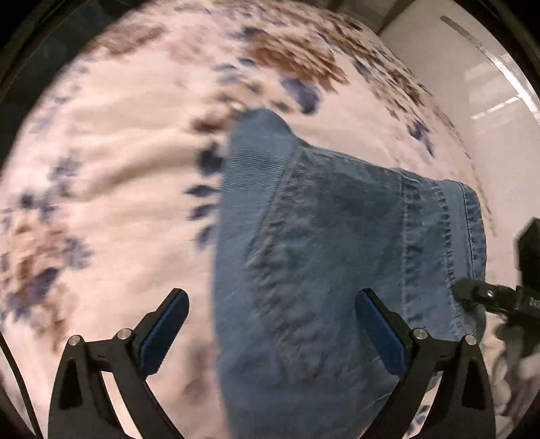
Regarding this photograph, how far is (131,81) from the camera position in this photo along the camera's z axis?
162 mm

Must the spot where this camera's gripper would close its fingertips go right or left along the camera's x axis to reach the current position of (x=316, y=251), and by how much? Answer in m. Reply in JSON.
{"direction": "right", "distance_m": 0.024}

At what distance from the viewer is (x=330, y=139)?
187 mm

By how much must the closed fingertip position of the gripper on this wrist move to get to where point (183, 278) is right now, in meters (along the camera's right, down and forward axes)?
(-0.060, -0.001, 0.001)

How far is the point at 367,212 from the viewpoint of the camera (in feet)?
0.396

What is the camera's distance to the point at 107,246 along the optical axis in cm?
12.2

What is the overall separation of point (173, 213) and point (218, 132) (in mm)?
82

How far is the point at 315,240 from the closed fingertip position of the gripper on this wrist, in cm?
4.4

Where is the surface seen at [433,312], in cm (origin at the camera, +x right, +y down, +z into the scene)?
(13.5, 6.9, 12.2)

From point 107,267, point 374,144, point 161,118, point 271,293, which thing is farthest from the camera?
point 374,144

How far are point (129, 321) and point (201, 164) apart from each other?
135 mm

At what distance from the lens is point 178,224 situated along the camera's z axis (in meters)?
0.140

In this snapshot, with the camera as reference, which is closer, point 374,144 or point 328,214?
point 328,214

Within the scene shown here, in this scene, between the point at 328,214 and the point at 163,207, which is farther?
the point at 163,207

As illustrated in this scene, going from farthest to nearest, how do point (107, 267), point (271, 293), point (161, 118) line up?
point (161, 118) → point (107, 267) → point (271, 293)

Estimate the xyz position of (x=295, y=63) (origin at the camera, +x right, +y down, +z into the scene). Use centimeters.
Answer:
(3.4, -22.8, 21.5)

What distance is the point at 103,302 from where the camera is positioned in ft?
0.361

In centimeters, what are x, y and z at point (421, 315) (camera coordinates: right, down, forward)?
(12.0, 6.8, 12.1)

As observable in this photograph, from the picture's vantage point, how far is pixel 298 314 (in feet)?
0.314

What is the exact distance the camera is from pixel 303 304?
0.320ft

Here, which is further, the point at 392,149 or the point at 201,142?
the point at 392,149

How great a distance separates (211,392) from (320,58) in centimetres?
42.0

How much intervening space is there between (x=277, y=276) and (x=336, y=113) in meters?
0.200

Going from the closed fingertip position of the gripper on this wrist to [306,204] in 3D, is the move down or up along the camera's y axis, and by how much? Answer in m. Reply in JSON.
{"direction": "up", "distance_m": 0.048}

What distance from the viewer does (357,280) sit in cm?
11.2

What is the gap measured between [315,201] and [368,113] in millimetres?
200

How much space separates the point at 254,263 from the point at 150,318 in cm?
5.8
